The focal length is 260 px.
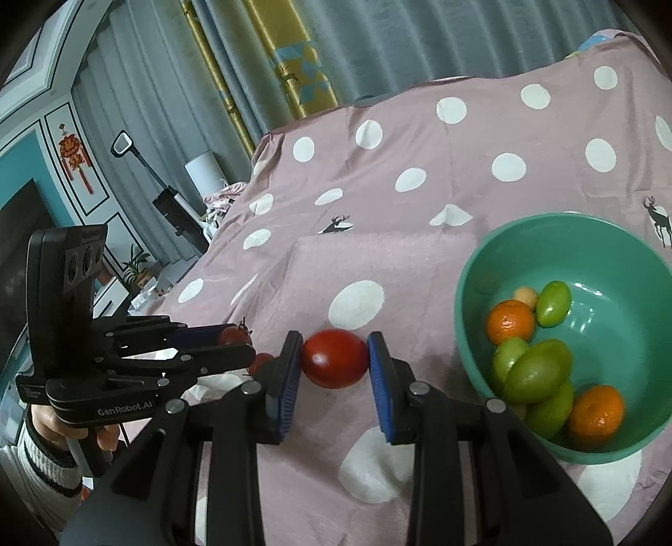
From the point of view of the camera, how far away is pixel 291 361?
3.76 inches

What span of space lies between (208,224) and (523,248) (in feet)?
2.86

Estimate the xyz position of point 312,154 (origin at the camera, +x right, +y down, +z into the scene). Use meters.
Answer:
(-0.065, -0.312, 0.618)

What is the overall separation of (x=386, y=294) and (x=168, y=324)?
0.721 ft

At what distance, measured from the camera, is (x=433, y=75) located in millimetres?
662

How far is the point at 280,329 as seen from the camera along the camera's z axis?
0.31 m

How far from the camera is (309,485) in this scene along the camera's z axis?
0.426 ft

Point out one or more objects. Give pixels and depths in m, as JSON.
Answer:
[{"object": "green bowl", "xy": [470, 269], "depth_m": 0.167}, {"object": "floor cleaner", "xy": [167, 197], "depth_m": 1.182}, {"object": "round red tomato", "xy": [333, 358], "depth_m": 0.103}]

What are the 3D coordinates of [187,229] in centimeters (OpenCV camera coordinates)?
(-88.8, -26.4, 133.1)

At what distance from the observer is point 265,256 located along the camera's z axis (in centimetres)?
45.2

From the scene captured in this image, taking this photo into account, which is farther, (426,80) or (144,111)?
(144,111)

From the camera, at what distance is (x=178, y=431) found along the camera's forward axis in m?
0.05

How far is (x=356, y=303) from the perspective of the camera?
0.29 meters

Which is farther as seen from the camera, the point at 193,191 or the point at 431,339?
the point at 193,191

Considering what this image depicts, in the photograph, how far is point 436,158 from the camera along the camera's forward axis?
451 millimetres

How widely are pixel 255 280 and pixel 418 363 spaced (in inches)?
10.20

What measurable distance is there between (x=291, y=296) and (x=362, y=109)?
0.47 meters

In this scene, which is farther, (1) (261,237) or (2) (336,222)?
(1) (261,237)
